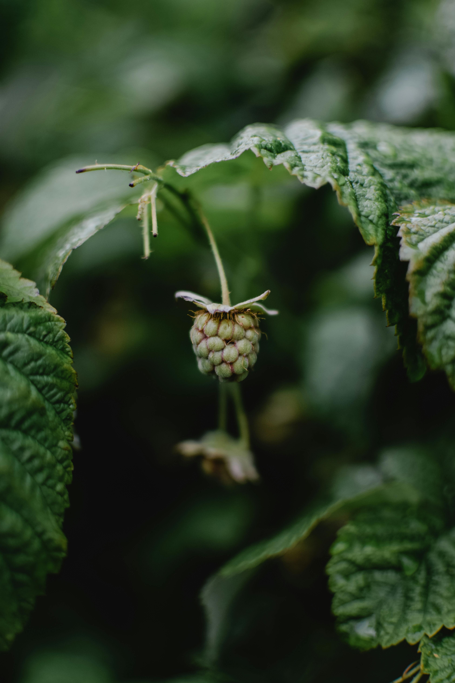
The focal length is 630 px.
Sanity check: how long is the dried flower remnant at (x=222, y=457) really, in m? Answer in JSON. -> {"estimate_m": 0.019}
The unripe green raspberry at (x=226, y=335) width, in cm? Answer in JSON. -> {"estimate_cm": 1.3}
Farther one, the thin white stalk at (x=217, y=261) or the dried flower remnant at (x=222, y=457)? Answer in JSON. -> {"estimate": "dried flower remnant"}
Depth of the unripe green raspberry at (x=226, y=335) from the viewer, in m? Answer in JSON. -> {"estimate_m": 0.106}
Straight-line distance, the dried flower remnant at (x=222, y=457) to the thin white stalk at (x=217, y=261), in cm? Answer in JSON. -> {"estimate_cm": 4.7}
